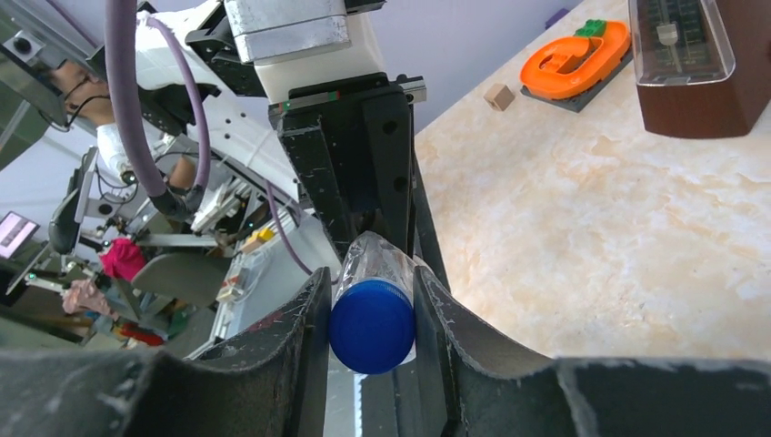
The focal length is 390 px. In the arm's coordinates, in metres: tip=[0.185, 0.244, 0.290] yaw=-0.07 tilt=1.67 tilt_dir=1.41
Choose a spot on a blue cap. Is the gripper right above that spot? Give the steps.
Blue cap: at (373, 316)
Going straight down, the gripper lands at: (375, 275)
Offset right in the picture ≈ 0.005 m
Offset up in the picture ≈ -0.023 m
Picture right, in the arm's axes = (cos(yaw), sin(yaw)) = (cos(-0.07), sin(-0.07)) = (0.998, -0.070)
Picture up, in the arm's axes = (-sin(yaw), cos(yaw)) = (0.070, 0.998)
Move = offset right * picture right + offset up * picture up = 0.005 * (0.998, -0.070) + (-0.023) * (0.070, 0.998) = (0.003, -0.023) m
New position = tip + move = (0.185, 0.244) + (0.003, -0.023) = (0.188, 0.221) m
Length of the move = sqrt(0.003^2 + (-0.023)^2) = 0.023 m
Lined up (within 0.02 m)? 0.023 >= 0.02, so no
